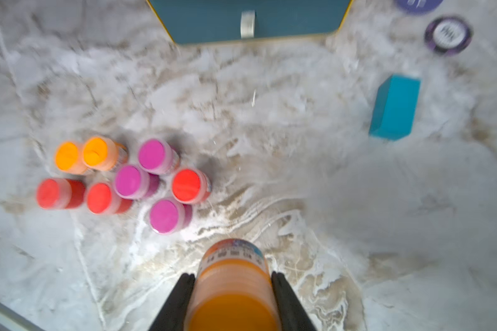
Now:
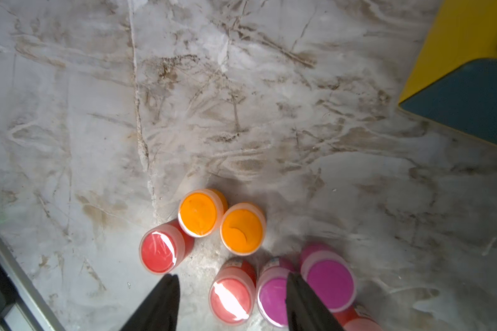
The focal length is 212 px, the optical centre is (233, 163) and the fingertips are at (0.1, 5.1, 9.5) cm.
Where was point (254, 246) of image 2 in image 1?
[104, 157]
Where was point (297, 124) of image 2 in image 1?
[129, 83]
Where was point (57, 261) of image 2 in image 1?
out of view
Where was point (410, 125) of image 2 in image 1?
[191, 54]
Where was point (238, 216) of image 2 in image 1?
[92, 144]
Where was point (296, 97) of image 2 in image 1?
[124, 68]
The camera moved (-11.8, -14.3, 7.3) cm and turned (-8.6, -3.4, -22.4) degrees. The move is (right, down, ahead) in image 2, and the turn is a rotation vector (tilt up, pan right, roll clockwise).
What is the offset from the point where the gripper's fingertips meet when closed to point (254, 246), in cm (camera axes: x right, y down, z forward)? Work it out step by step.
Same point in image 1: (104, 157)
Lens distortion: small
With the camera's turn undone = (104, 157) rotated by (8.6, 3.4, 22.4) degrees = (135, 80)
Parallax in y = 80 − 246 = -166 px
Pixels from centre = 80 − 163 = -83 px
Depth = (focal length × move down − pixels from centre × move ahead) / parallax = (212 × (-14.3) − (-83) × 7.3) / (-166) = (-3031.6 − (-605.9)) / (-166) = -2425.7 / (-166) = 14.6 cm
Right of the camera ≈ 1.5 cm
Down from the camera ≈ 5.3 cm
From the fingertips = (right, down, depth) − fingertips = (1.5, 5.3, 14.6) − (0.1, 5.1, 9.5) = (1.4, 0.2, 5.1) cm
If I closed now, would that point be between the fingertips? no
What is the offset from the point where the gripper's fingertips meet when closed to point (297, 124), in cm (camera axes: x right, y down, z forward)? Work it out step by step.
Same point in image 1: (129, 83)
Lens distortion: small
With the camera's turn undone = (129, 83) rotated by (8.6, 3.4, 22.4) degrees = (182, 13)
Parallax in x = 182 − 297 = -115 px
Pixels from centre = 182 − 233 = -51 px
Depth = (focal length × move right − pixels from centre × move ahead) / parallax = (212 × (-11.8) − (-51) × 7.3) / (-115) = (-2501.6 − (-372.3)) / (-115) = -2129.3 / (-115) = 18.5 cm
Right of the camera ≈ 5.6 cm
Down from the camera ≈ -3.2 cm
From the fingertips = (right, down, depth) − fingertips = (5.6, -3.2, 18.5) − (0.1, 5.1, 9.5) = (5.5, -8.3, 9.0) cm
If I closed now, would that point be between the fingertips? no
